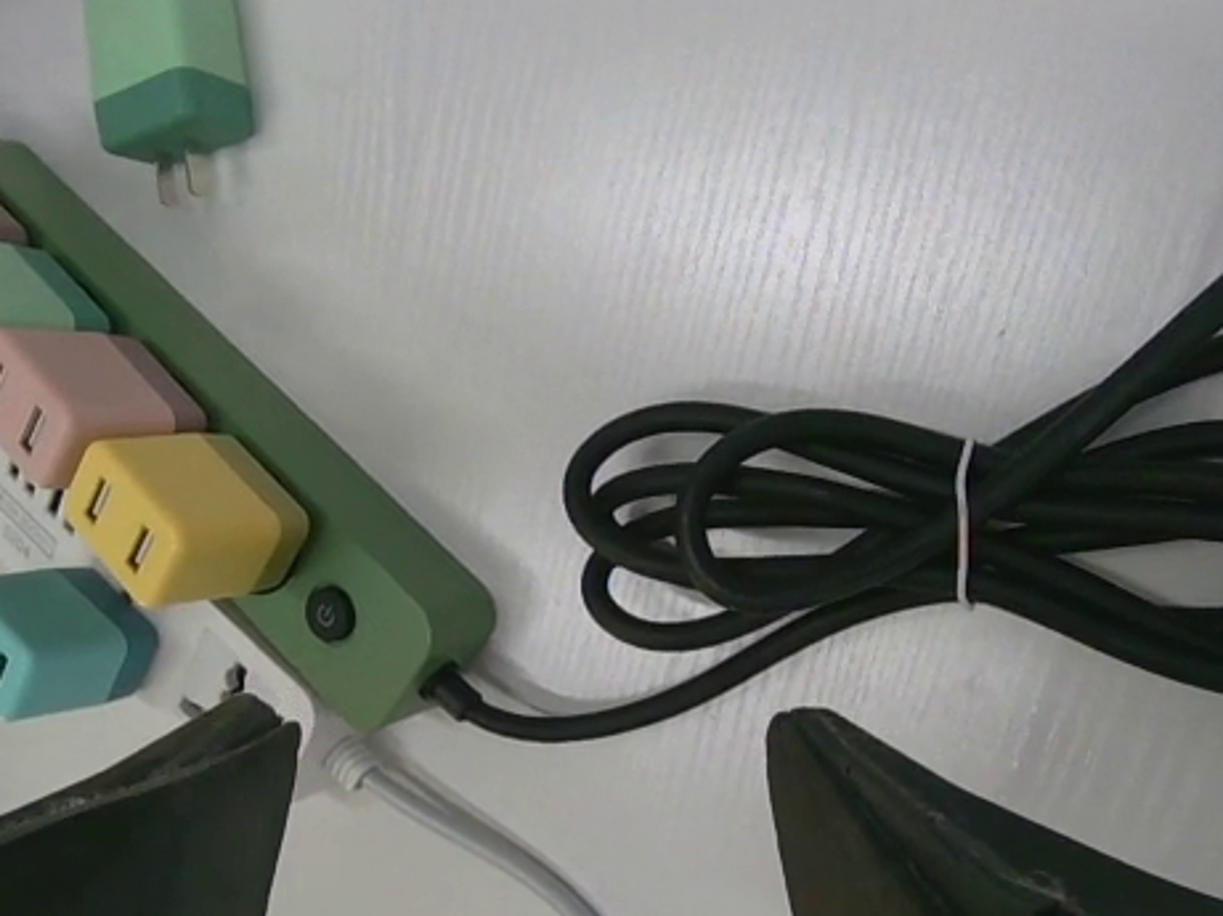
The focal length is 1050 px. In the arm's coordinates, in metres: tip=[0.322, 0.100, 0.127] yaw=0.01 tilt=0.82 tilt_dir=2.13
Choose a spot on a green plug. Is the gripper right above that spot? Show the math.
Green plug: pixel (165, 46)
Where the gripper would land: (716, 609)
Gap right in the image ~ -0.167 m
Gap up in the image ~ 0.137 m
Image right, in the arm's axes = (cos(yaw), sin(yaw)) = (cos(0.01), sin(0.01)) = (1.000, 0.010)
Image up, in the arm's axes = (-sin(yaw), cos(yaw)) = (-0.010, 1.000)
Move = gap right * image right + gap up * image up = -0.167 * (1.000, 0.010) + 0.137 * (-0.010, 1.000) = (-0.168, 0.135) m
Target = tip + move = (0.322, 0.100) + (-0.168, 0.135) = (0.154, 0.235) m
Distance to move = sqrt((-0.168)**2 + 0.135**2) = 0.216 m
Lined up (within 0.02 m)? 0.216 >= 0.02, so no
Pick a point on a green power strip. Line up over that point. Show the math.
Green power strip: pixel (378, 609)
Where the gripper would land: (716, 609)
Gap right in the image ~ -0.097 m
Gap up in the image ~ -0.013 m
Image right, in the arm's axes = (cos(yaw), sin(yaw)) = (cos(0.01), sin(0.01)) = (1.000, 0.010)
Image up, in the arm's axes = (-sin(yaw), cos(yaw)) = (-0.010, 1.000)
Move = gap right * image right + gap up * image up = -0.097 * (1.000, 0.010) + (-0.013) * (-0.010, 1.000) = (-0.097, -0.014) m
Target = tip + move = (0.322, 0.100) + (-0.097, -0.014) = (0.225, 0.086) m
Distance to move = sqrt((-0.097)**2 + (-0.014)**2) = 0.098 m
Lined up before moving (within 0.02 m)? 0.098 >= 0.02, so no
